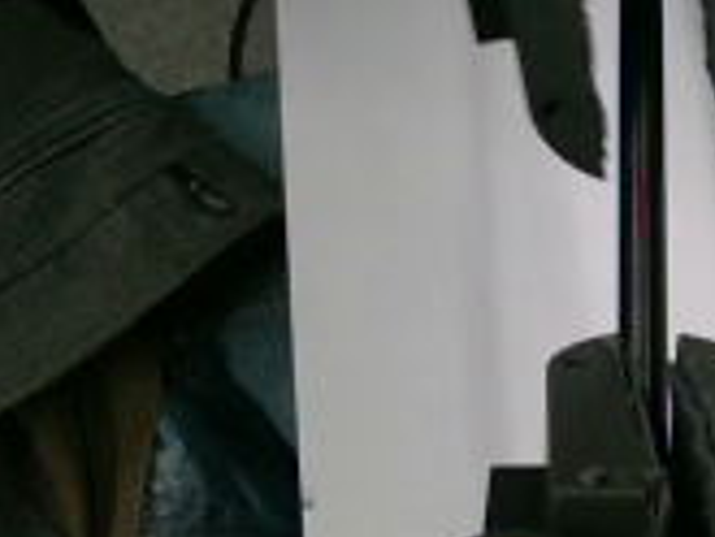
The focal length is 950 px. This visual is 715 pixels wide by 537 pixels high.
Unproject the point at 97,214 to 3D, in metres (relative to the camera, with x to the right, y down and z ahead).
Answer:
(-0.076, -0.016, 0.310)

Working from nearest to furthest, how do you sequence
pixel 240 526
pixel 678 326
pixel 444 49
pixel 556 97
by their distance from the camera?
pixel 556 97 → pixel 678 326 → pixel 444 49 → pixel 240 526

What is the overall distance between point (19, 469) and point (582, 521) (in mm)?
258

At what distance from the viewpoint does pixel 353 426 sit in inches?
8.27

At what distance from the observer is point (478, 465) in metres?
0.197

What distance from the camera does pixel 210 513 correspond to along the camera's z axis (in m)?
0.311

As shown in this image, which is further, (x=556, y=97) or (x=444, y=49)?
(x=444, y=49)

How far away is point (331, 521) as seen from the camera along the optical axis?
20.3 cm

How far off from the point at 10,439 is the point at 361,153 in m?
0.144

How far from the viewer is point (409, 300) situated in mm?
218

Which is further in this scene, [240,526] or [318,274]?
[240,526]

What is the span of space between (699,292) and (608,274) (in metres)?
0.020

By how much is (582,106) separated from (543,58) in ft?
0.051

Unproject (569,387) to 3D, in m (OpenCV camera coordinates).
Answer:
(0.021, 0.012, 0.091)

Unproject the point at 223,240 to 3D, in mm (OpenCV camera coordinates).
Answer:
(-39, -8, 304)

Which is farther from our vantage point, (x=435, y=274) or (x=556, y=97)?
(x=435, y=274)

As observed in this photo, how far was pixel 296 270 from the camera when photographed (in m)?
0.229

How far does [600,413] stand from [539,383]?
0.380ft

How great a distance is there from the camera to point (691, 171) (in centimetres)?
20.7

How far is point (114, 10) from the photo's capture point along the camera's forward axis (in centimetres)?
104.9

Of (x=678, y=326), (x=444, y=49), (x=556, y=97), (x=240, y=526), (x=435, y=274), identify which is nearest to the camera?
(x=556, y=97)

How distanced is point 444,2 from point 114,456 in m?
0.170

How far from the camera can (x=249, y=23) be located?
38.81 inches
